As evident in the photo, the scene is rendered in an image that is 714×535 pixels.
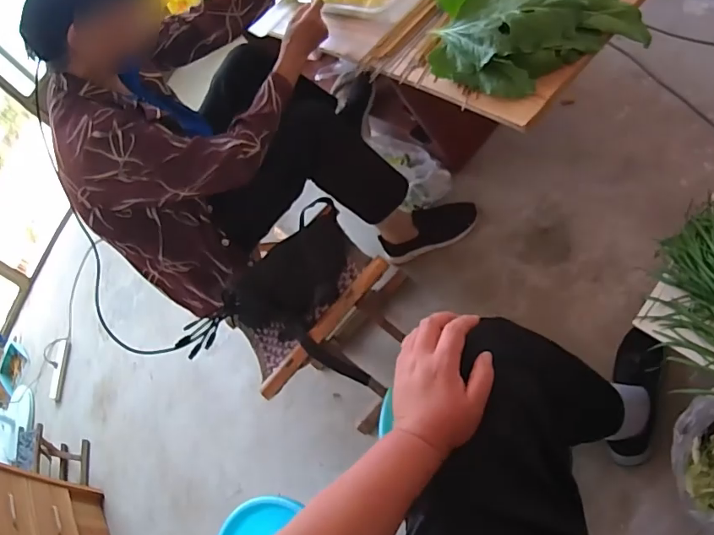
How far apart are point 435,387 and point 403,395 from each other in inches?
1.60

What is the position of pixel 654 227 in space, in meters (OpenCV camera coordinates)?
(0.599, -0.086, 0.934)

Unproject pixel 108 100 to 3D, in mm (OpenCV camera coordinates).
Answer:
(-441, -273, 783)

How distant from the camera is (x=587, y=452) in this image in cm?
78.5

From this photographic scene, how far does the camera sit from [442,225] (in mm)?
1184

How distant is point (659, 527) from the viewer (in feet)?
2.34

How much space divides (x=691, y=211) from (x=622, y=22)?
0.31m

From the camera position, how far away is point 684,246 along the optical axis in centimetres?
61.8

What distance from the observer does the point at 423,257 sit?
4.083ft

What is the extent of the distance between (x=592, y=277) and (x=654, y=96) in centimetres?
51.4

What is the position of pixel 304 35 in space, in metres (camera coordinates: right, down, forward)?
(-0.119, -0.428, 0.908)

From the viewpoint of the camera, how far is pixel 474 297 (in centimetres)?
110.9

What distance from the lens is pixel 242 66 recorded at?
118.4 cm

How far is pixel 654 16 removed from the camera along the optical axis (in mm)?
1122

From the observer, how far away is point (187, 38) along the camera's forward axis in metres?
1.02
